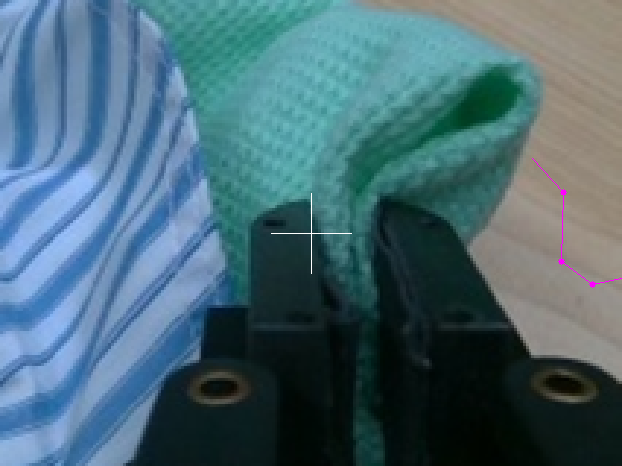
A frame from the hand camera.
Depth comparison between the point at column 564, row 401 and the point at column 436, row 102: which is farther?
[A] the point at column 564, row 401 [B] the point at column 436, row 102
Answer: B
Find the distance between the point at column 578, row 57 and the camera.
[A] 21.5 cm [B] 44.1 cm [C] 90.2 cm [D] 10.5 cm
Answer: A
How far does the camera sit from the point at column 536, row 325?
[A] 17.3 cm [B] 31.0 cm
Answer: A
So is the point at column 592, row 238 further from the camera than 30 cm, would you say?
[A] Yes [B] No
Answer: B
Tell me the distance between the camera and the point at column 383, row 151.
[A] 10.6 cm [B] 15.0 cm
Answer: A
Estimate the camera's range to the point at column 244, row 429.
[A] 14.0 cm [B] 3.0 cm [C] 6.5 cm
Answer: C
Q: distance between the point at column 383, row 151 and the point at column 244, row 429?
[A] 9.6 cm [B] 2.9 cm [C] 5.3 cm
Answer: C
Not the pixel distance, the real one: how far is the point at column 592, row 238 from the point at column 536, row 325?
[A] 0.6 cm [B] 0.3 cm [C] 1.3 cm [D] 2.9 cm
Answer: D
